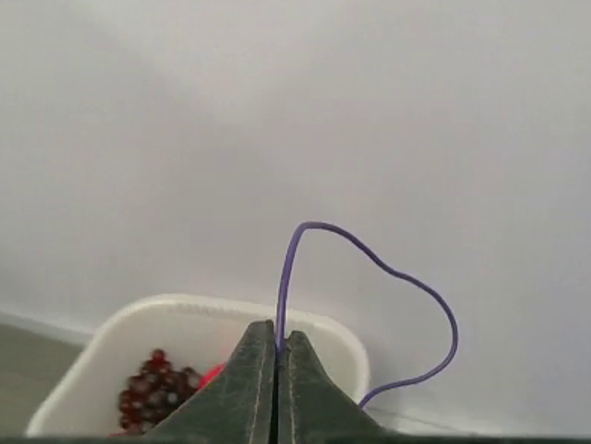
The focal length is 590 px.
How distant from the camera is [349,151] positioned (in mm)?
572

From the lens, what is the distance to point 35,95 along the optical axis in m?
0.683

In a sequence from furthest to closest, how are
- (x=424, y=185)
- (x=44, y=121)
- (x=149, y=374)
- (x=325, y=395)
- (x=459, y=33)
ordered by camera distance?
(x=149, y=374) → (x=44, y=121) → (x=424, y=185) → (x=459, y=33) → (x=325, y=395)

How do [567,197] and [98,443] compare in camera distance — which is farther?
[567,197]

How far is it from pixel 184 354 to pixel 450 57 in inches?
20.24

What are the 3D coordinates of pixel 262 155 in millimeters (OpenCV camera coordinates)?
(-34, -67, 614)

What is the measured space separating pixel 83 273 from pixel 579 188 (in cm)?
66.2

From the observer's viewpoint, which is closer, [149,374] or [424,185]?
[424,185]

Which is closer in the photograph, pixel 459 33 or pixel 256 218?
pixel 459 33

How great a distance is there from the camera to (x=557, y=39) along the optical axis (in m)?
0.451

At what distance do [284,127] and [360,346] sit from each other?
0.858 feet

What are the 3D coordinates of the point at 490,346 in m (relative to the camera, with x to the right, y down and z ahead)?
(0.216, 0.139, 0.645)

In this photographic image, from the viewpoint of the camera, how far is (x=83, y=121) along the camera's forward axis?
0.678 m

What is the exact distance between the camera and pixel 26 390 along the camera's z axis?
0.846m

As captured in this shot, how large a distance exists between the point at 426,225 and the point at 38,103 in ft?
1.519

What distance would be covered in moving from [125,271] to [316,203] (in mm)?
334

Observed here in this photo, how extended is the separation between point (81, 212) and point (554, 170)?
570 mm

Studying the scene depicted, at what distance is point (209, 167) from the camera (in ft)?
2.130

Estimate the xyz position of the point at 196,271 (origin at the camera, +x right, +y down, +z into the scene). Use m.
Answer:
(-0.128, 0.065, 0.757)

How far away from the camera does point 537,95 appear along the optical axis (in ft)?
1.570

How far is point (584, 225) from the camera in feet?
1.720

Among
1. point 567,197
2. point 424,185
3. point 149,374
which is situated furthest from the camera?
point 149,374

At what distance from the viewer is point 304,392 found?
0.316 ft
